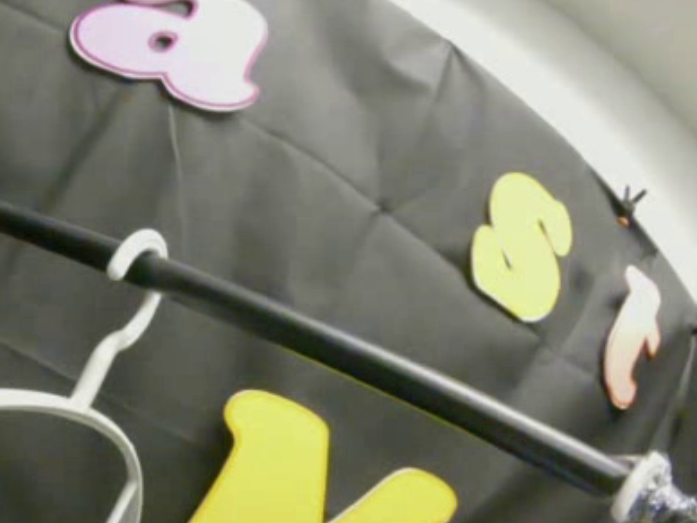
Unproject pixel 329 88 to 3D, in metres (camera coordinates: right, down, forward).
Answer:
(-0.004, -0.234, 0.674)

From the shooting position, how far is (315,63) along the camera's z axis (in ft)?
2.210

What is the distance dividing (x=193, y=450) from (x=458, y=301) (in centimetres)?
38.3

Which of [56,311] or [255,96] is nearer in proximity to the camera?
[56,311]

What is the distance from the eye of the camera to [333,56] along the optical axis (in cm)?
69.4

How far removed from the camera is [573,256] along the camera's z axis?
85.8 centimetres

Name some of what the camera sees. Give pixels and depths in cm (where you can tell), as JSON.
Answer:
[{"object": "white hook", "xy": [649, 482]}, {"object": "black rail", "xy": [311, 342], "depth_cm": 20.4}]

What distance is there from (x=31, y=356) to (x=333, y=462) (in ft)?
1.058

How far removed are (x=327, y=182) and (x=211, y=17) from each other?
25.2 centimetres

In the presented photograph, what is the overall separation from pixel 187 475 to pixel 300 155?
0.394m

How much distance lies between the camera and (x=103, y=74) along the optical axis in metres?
0.523

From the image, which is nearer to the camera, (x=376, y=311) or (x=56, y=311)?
(x=56, y=311)

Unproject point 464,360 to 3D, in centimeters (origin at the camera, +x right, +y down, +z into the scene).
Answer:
(14.6, 12.5, 69.2)

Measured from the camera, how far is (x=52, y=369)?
1.438 ft

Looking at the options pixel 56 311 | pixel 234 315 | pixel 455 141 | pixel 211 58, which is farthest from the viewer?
pixel 455 141

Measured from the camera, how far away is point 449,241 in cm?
71.9

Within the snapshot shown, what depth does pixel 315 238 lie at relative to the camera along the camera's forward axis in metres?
0.614

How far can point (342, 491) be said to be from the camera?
55.5cm
